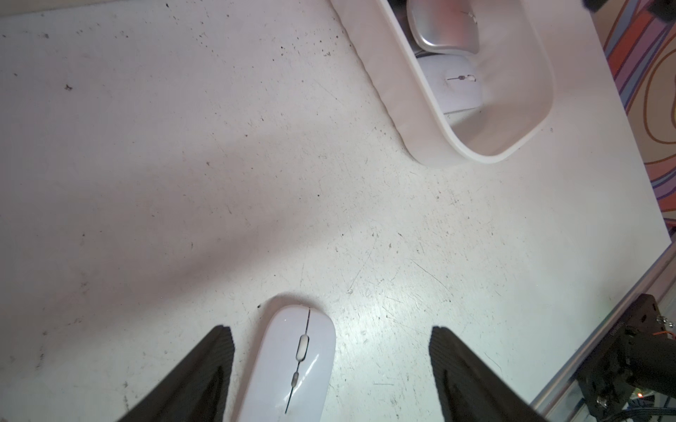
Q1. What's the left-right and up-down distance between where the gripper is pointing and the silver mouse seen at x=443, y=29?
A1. 3.8 inches right and 5.0 inches up

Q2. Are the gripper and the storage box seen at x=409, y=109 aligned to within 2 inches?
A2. no

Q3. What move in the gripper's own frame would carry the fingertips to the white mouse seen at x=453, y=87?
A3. 4.6 inches right, 3.2 inches up and 7.9 inches forward

